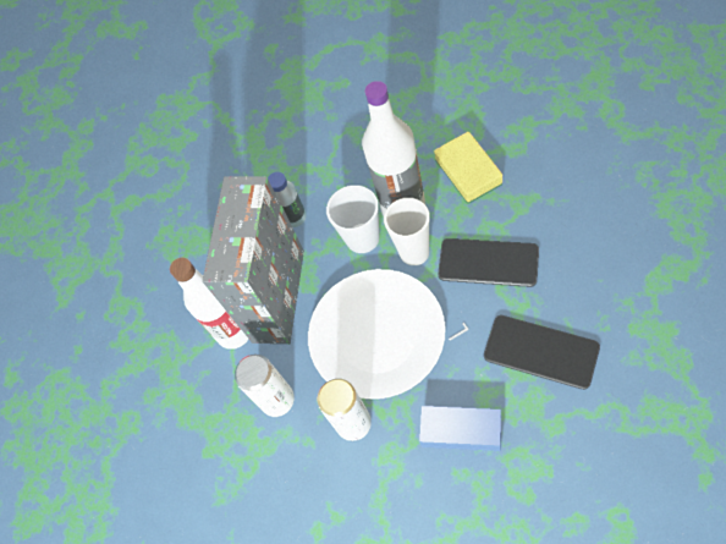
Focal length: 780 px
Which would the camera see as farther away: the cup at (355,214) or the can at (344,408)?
The cup
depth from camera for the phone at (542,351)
1154 mm
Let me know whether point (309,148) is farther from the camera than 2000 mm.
No
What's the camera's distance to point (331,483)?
1130 mm
